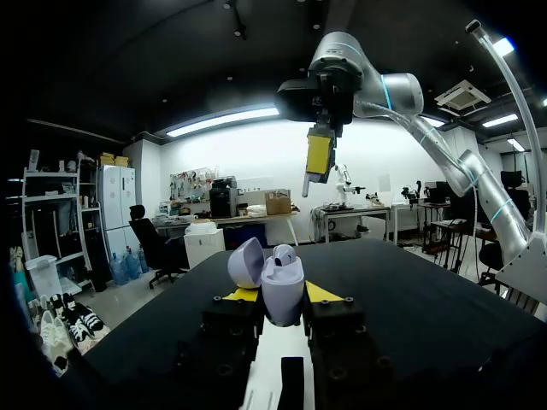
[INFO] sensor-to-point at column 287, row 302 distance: 0.11 m.
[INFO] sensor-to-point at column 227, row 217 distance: 2.70 m.
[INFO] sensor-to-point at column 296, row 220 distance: 3.15 m.
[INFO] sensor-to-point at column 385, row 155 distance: 3.03 m.
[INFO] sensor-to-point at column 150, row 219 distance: 2.71 m.
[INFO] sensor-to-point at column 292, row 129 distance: 3.10 m.
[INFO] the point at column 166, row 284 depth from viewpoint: 1.90 m.
